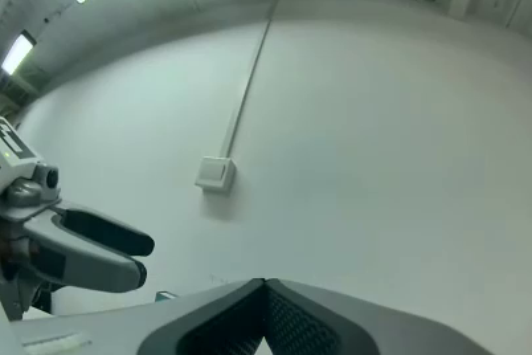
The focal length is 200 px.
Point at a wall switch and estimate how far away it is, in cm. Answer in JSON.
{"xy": [215, 178], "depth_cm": 50.3}
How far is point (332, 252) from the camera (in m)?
0.42
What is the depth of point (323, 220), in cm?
45.5
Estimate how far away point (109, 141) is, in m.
0.74
